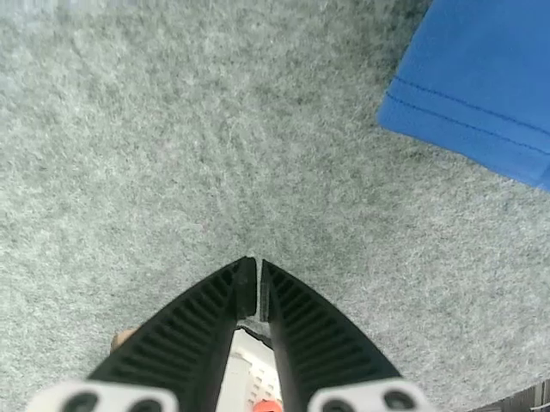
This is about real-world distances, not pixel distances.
The distance separating the spot at pixel x=16, y=175 and the spot at pixel x=155, y=292 is roughly 10cm.
Checking the spot at pixel x=16, y=175 against the spot at pixel x=452, y=118, the one with less depth is the spot at pixel x=452, y=118.
In camera coordinates, the spot at pixel x=219, y=189 has a depth of 20cm.
